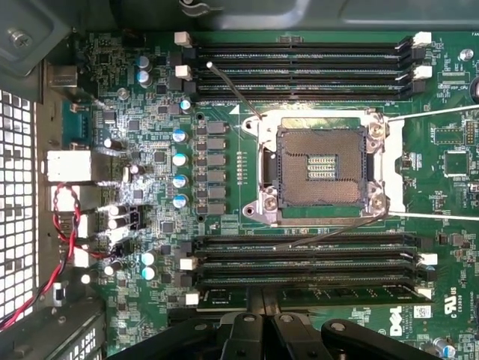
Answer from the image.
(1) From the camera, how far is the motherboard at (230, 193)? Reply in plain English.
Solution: The motherboard at (230, 193) appears at a camera distance of 19.6 centimetres.
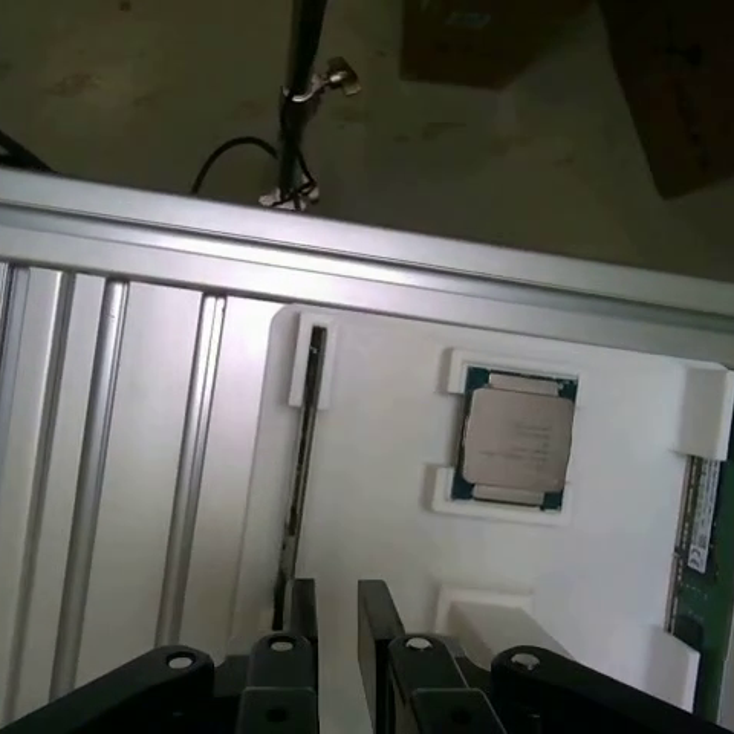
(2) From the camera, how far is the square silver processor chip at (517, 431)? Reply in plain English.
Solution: The square silver processor chip at (517, 431) appears at a camera distance of 23.1 centimetres.
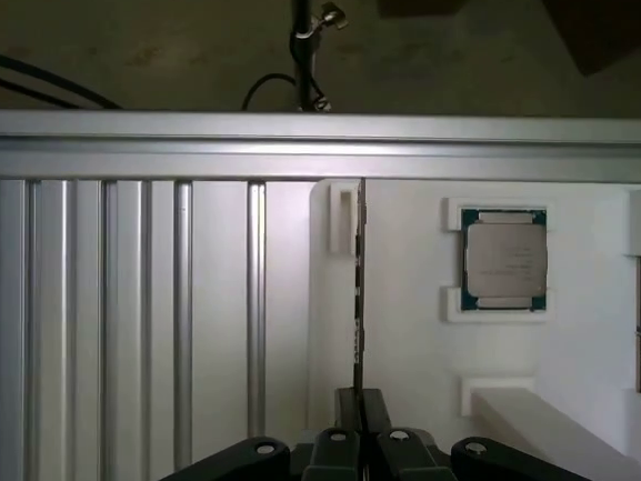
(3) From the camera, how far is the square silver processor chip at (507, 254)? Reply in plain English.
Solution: The square silver processor chip at (507, 254) appears at a camera distance of 21.7 centimetres.
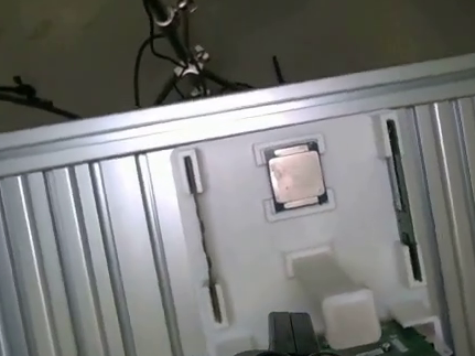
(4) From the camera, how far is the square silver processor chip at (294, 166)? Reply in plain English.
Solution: The square silver processor chip at (294, 166) appears at a camera distance of 35.1 centimetres.
